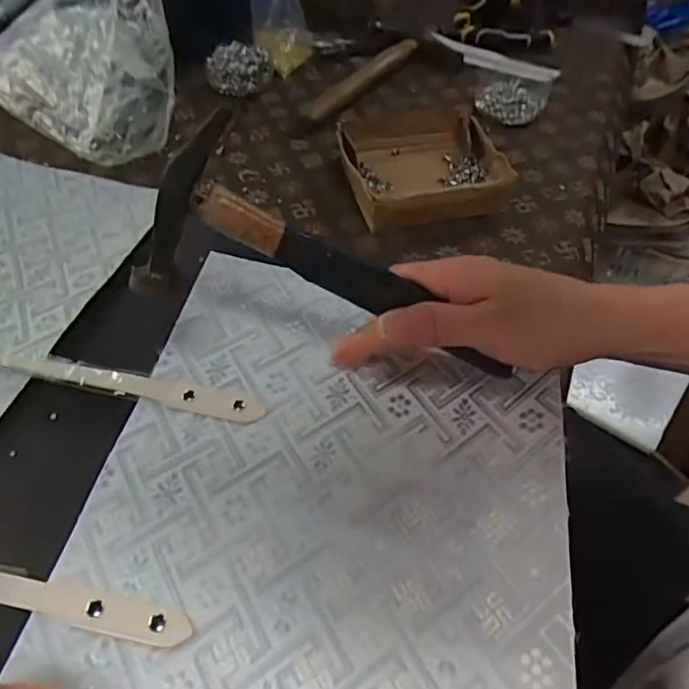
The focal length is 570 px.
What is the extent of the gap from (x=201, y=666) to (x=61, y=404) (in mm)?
190

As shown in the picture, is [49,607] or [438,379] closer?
[49,607]

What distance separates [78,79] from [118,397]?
33.9cm

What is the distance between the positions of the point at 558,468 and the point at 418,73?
513mm

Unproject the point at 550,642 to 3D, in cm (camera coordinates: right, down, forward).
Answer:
(10.2, 14.7, 28.1)

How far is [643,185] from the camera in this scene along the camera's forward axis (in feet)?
3.541

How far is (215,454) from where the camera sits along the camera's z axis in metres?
0.351

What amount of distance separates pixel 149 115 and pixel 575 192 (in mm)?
428

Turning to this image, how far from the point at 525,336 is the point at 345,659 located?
7.57 inches

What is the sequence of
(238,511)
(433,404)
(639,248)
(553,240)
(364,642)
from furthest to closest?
(639,248)
(553,240)
(433,404)
(238,511)
(364,642)

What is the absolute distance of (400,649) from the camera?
288 mm

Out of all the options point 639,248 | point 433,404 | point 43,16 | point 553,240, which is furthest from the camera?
point 639,248

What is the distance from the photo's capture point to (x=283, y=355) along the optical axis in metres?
0.402

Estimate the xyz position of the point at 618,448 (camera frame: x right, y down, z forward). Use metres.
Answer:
(0.393, 0.149, 0.817)

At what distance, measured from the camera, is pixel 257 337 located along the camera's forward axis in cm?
40.6

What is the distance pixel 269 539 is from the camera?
12.68 inches

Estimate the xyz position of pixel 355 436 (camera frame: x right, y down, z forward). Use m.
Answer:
(0.007, 0.059, 0.364)

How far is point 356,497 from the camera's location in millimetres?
340

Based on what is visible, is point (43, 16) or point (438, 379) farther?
point (43, 16)

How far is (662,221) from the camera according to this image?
1.050 m

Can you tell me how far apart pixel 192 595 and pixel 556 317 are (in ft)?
0.802

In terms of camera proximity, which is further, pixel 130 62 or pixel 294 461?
pixel 130 62

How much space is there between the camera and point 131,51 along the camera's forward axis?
58.0cm
